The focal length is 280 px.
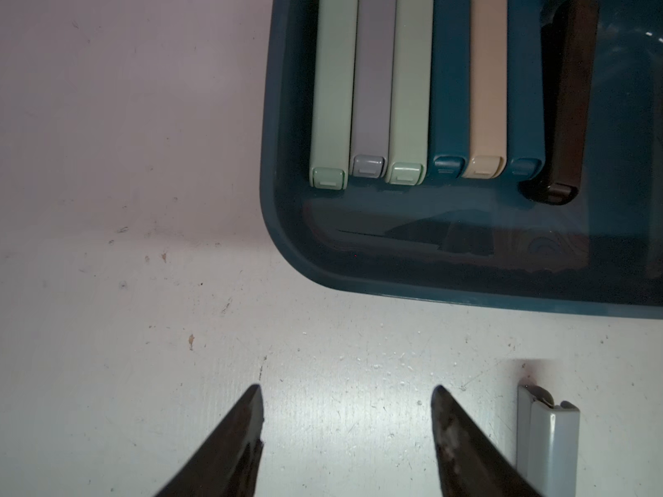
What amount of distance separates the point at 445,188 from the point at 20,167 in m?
0.318

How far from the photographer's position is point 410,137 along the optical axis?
19.4cm

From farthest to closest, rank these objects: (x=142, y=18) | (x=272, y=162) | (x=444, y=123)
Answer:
(x=142, y=18) → (x=444, y=123) → (x=272, y=162)

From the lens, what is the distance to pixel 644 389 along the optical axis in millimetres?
230

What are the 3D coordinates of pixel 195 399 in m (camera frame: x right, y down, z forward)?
(-0.100, 0.104, 0.211)

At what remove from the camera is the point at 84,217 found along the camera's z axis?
0.210 metres

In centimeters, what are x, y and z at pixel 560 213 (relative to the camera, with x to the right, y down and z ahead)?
(19.5, -2.8, 22.8)

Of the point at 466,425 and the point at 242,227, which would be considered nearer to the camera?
the point at 466,425

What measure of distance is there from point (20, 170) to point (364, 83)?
25.4 centimetres

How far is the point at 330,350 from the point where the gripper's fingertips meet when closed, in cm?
12.4

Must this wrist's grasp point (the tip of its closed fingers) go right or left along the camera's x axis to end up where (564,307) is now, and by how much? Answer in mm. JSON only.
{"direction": "right", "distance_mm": 130}

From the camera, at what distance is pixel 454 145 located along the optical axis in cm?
19.5

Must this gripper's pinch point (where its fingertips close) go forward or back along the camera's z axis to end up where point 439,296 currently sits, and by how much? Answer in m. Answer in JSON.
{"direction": "forward", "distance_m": 0.054}

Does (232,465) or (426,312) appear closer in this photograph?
(232,465)

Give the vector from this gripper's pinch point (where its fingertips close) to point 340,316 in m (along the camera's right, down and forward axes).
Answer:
(0.003, 0.000, 0.123)

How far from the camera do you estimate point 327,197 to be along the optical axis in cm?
21.8

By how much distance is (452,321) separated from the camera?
22.3 centimetres

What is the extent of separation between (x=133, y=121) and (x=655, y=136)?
1.434 feet

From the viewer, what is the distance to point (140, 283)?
210 millimetres

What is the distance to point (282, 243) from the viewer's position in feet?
0.482

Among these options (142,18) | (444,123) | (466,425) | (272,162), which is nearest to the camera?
(466,425)

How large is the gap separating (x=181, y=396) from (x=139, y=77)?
22.6cm

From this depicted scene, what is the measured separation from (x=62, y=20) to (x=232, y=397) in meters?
0.293

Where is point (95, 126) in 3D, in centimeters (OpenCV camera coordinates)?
(-17.5, -8.5, 21.2)

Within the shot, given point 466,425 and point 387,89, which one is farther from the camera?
point 387,89

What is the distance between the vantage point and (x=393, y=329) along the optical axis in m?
0.221

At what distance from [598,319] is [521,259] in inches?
3.41
